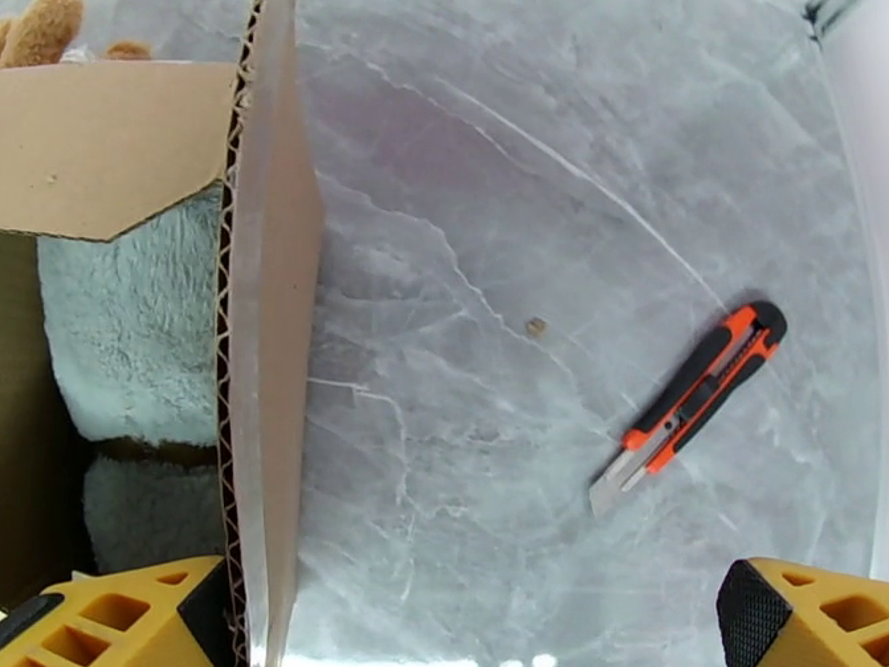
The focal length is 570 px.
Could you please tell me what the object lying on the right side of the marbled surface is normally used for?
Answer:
Cutting things, such as cardboard
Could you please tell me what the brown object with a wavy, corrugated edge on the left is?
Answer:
It is an open cardboard box.
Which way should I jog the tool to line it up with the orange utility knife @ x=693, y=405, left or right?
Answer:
Right.
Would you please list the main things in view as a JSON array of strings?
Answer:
["cardboard box", "utility knife", "fluffy pale blue-grey fabric items", "fuzzy brown object", "marbled grey surface", "yellow and black gripper fingers"]
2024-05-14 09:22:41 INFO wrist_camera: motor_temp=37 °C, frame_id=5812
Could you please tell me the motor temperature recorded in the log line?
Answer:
The recorded motor temperature is 37 °C.
